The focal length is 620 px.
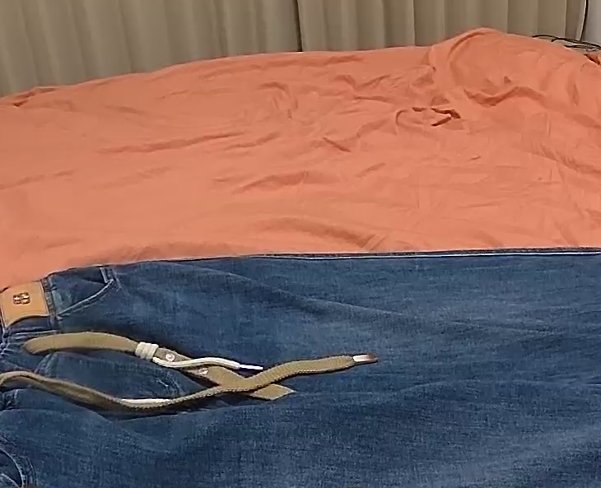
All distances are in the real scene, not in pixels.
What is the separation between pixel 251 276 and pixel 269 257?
39mm

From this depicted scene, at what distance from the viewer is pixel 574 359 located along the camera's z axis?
1.681 ft

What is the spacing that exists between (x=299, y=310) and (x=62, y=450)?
0.859ft

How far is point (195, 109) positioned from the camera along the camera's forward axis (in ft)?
3.513

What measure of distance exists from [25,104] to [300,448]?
1150mm

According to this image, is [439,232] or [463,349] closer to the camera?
[463,349]

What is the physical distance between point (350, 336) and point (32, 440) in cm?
28.3

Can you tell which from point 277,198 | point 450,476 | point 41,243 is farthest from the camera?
point 277,198

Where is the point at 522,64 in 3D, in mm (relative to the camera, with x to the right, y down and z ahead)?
(469, -385, 1190)

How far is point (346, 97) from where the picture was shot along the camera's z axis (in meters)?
1.110

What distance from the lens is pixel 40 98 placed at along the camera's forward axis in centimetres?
125.6

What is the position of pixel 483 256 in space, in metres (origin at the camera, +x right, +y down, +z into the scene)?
(0.200, 0.008, 0.650)

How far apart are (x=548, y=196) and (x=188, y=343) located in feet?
1.802

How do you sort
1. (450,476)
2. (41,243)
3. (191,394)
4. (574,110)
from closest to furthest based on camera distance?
1. (450,476)
2. (191,394)
3. (41,243)
4. (574,110)

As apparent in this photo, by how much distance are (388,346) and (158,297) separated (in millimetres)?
208

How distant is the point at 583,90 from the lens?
3.667ft

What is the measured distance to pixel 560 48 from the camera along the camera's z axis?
128.5 centimetres

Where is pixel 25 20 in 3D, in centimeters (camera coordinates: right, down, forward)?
(-76.0, -68.3, 158.1)

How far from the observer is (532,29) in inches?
84.03

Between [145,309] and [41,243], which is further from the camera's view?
[41,243]

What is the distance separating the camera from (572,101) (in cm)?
110.4

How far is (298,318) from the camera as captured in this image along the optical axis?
54.1 centimetres
